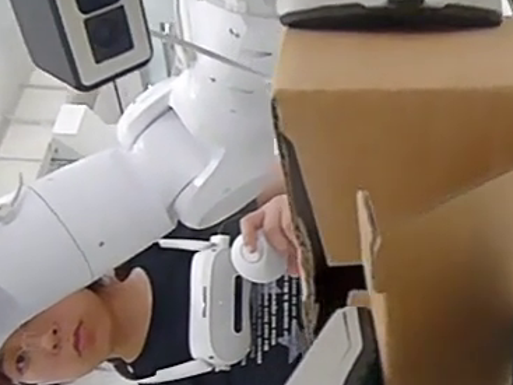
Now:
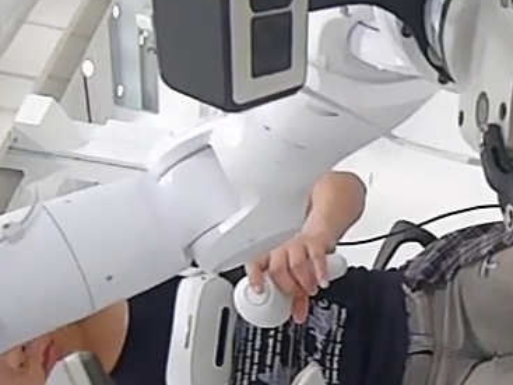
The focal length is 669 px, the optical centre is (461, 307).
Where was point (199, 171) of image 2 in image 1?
[165, 133]
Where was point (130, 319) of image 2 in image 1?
[153, 299]
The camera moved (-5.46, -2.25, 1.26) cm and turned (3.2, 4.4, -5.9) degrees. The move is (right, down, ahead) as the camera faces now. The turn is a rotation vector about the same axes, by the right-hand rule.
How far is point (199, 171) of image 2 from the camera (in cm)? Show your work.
Same point in image 1: (165, 133)
Lens distortion: small
Corrected for the turn = (165, 133) rotated by (-3.2, -4.4, 5.9) degrees = (125, 134)
Disparity in x = 125 - 199 = -74 px
Pixels from centre = 125 - 461 = -336 px
Depth = (focal length * move right - pixels from centre * move ahead) / disparity = (669 * (-5.46) - (-336) * 1.26) / (-74) = (-3652.74 - (-423.36)) / (-74) = -3229.38 / (-74) = 43.6 cm
